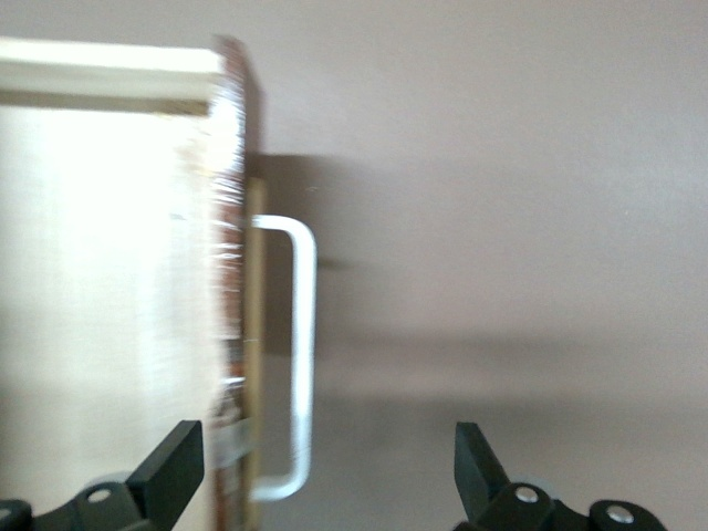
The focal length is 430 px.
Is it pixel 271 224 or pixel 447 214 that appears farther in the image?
pixel 447 214

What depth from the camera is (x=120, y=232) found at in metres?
0.266

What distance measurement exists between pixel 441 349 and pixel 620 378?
165 millimetres

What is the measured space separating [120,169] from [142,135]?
0.025m

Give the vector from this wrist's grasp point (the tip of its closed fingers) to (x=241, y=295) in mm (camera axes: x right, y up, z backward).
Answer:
(-48, 49, -53)

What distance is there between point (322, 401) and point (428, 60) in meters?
0.316

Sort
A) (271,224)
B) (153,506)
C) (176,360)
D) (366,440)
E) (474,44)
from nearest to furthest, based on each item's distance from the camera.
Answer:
(153,506)
(271,224)
(176,360)
(474,44)
(366,440)

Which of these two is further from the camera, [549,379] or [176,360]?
[549,379]

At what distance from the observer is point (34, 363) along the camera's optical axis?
0.888 feet

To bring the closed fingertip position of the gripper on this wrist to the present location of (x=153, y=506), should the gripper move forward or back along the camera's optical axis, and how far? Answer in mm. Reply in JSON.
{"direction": "back", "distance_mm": 48}

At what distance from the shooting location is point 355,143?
1.225 ft

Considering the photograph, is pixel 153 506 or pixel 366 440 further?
pixel 366 440

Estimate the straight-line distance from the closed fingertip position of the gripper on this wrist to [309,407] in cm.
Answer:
24.1

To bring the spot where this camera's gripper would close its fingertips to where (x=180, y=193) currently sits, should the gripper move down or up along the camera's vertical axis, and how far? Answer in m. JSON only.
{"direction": "up", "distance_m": 0.110}

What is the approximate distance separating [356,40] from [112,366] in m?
0.317

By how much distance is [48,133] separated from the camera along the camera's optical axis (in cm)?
25.4

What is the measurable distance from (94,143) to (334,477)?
1.101 feet

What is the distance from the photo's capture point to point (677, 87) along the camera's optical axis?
0.365 meters

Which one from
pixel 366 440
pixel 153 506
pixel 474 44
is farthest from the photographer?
pixel 366 440

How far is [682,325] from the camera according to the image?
1.252 feet

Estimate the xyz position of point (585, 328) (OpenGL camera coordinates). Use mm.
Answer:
(206, -52, -384)

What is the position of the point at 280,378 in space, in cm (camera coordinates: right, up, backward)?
(-7.0, -9.9, -39.2)

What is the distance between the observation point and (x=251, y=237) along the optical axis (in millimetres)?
232

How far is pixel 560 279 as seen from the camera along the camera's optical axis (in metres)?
0.380

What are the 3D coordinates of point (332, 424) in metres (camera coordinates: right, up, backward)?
(-0.023, -0.142, -0.395)

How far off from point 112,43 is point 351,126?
22.0cm

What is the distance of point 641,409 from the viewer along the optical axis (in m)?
0.389
